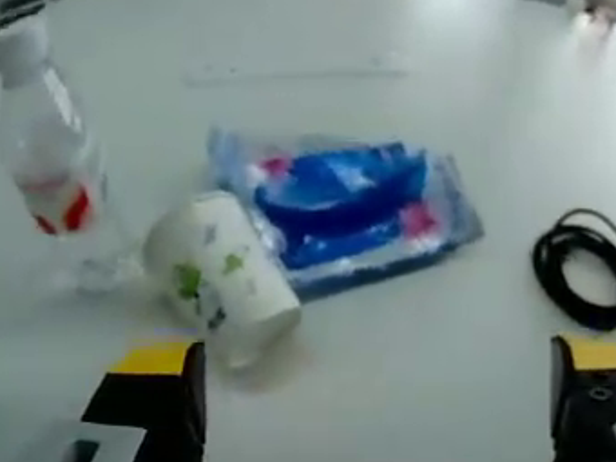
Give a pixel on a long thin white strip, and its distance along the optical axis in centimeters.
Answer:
[292,69], 46.0 centimeters

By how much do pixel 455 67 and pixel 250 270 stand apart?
46.6cm

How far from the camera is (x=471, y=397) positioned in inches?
8.15

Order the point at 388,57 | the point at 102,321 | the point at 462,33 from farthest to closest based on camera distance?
1. the point at 462,33
2. the point at 388,57
3. the point at 102,321

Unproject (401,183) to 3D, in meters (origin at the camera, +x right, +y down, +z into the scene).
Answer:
(0.066, -0.033, 0.267)

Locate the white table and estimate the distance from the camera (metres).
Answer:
(401, 42), 0.550 metres

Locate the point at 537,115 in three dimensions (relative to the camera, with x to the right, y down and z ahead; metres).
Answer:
(0.305, -0.150, 0.433)

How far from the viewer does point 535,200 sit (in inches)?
12.74

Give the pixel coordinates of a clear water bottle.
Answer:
(51,174)

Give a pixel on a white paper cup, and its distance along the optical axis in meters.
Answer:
[225,281], 0.194 meters

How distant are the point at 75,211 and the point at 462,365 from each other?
248mm

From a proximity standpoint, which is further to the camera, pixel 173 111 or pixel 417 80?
pixel 417 80

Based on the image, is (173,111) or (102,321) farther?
(173,111)

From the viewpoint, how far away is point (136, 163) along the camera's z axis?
0.332 m

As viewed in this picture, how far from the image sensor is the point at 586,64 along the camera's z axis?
611 millimetres

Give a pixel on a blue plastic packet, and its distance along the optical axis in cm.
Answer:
(343, 200), 25.8 cm

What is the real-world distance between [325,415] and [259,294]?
0.081 metres

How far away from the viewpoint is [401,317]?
24.6 centimetres

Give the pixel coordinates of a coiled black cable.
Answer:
(593,270)

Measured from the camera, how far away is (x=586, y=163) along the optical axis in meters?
0.368

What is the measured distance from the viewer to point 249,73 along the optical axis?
44.9cm

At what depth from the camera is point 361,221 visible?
269 mm

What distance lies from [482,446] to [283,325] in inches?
5.45
